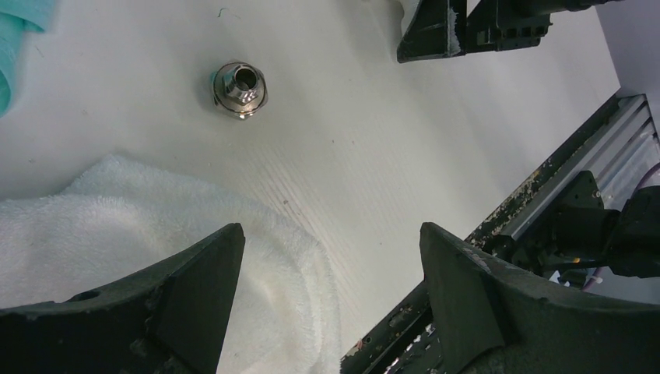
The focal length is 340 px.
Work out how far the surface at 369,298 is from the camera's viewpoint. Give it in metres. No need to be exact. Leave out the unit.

0.32

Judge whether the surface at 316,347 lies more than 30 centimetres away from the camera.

No.

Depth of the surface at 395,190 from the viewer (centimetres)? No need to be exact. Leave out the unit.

33

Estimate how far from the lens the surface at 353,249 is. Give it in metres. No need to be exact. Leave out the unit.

0.31

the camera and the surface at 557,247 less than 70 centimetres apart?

Yes.

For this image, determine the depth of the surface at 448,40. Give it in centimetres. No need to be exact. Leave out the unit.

25

